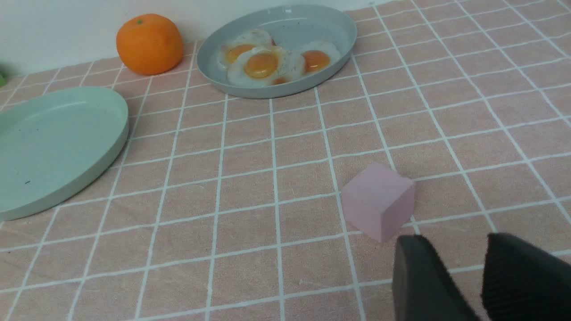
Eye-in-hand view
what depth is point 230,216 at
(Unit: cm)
About 31.6 cm from the camera.
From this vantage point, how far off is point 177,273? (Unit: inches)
11.3 in.
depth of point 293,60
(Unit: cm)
Roughly 44.0 cm from the viewpoint.
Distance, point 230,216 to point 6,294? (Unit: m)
Estimated: 0.172 m.
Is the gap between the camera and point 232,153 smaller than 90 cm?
yes
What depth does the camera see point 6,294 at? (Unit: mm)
I'd say 297 mm.
